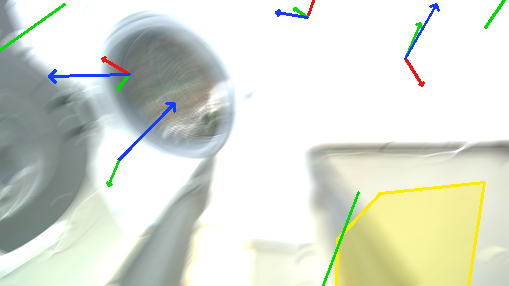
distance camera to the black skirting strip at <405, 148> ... 91 centimetres.
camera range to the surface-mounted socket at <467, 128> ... 80 centimetres.
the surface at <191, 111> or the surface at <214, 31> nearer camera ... The surface at <214, 31>.
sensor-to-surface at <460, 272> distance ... 48 centimetres.
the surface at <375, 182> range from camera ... 80 centimetres.
